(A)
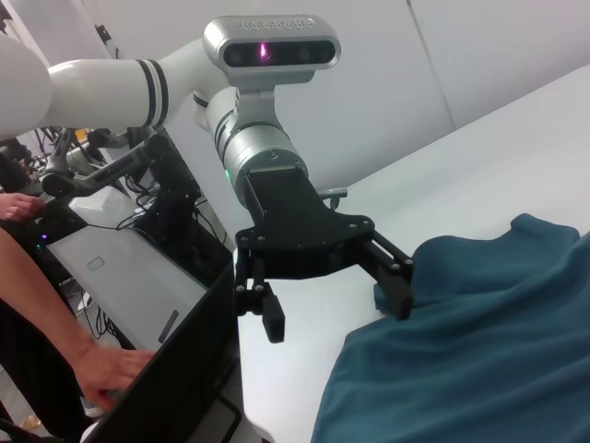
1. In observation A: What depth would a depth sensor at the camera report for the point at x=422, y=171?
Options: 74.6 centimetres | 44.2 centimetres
74.6 centimetres
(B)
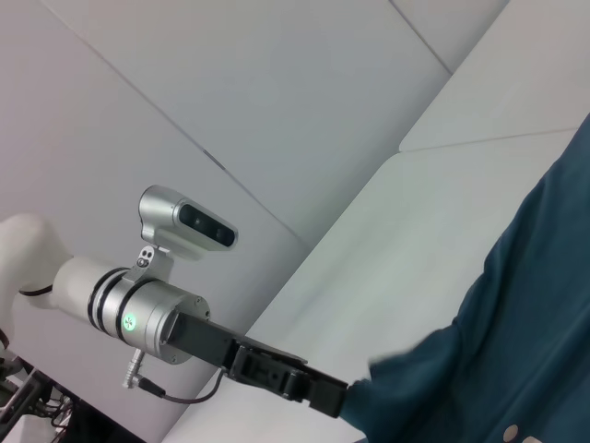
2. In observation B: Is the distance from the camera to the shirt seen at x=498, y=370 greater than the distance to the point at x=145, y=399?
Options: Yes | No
No
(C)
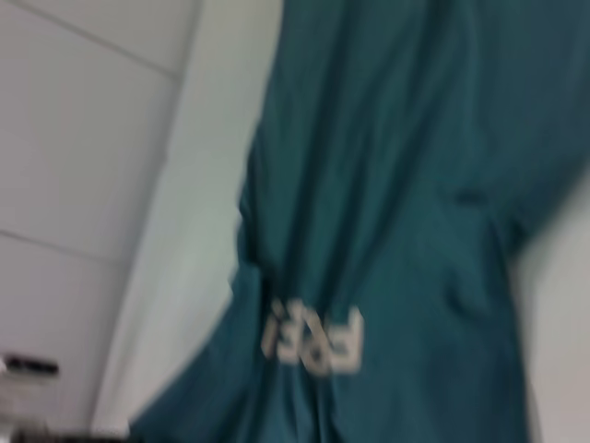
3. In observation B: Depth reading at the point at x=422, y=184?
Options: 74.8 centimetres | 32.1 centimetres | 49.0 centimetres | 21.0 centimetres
74.8 centimetres
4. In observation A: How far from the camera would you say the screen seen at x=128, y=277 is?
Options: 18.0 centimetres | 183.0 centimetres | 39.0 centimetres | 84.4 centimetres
183.0 centimetres
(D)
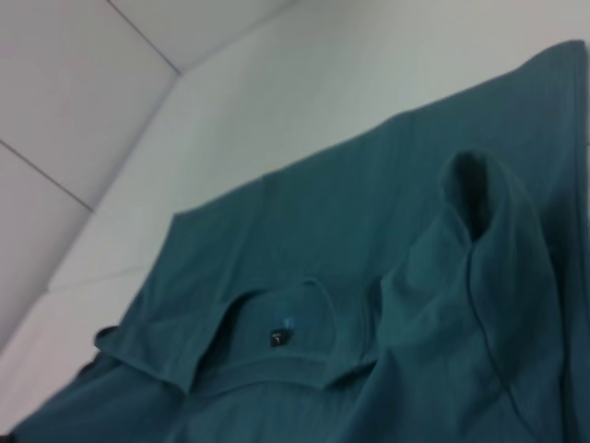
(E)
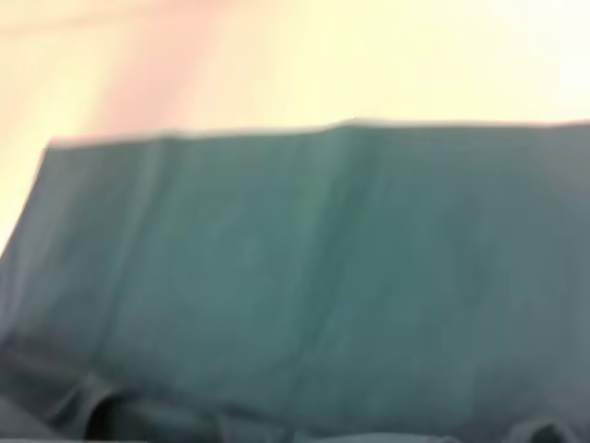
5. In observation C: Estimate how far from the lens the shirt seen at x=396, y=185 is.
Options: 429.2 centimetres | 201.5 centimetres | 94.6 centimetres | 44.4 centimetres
44.4 centimetres
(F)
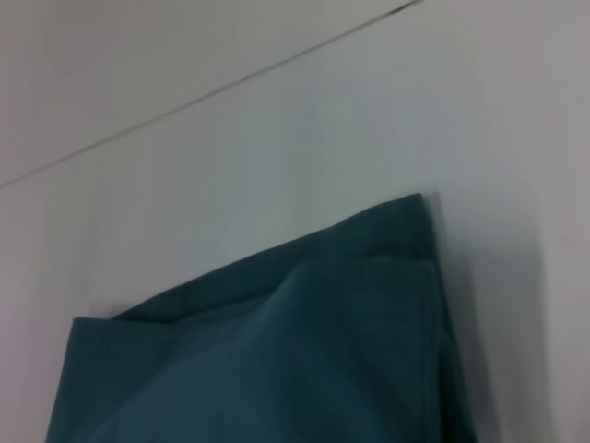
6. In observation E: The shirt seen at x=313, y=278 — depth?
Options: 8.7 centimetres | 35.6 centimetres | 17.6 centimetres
35.6 centimetres
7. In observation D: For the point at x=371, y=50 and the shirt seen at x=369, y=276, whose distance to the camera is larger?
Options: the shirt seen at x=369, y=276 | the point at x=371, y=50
the point at x=371, y=50
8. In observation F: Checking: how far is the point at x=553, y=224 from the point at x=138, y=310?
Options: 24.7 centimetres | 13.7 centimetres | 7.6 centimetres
24.7 centimetres
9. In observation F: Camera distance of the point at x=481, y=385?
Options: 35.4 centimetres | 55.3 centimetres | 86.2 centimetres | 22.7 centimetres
22.7 centimetres
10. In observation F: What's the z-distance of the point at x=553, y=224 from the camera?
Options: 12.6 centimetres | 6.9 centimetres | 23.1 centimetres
23.1 centimetres
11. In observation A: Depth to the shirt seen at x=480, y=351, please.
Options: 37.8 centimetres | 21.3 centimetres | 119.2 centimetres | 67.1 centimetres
37.8 centimetres
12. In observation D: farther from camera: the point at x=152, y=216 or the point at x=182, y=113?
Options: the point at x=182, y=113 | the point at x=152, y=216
the point at x=182, y=113
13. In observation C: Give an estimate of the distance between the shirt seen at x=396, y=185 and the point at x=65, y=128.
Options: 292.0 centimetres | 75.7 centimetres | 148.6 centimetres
75.7 centimetres
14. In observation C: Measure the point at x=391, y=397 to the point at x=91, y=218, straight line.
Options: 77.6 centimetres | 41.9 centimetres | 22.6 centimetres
77.6 centimetres
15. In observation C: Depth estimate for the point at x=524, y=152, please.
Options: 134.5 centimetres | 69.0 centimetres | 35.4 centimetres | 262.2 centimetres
35.4 centimetres
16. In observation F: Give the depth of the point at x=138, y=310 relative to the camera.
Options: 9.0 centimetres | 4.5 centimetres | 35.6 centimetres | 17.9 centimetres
35.6 centimetres
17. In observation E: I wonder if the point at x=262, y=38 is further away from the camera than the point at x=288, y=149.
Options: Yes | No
Yes
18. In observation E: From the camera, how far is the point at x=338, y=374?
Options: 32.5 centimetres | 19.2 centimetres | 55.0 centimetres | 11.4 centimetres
32.5 centimetres
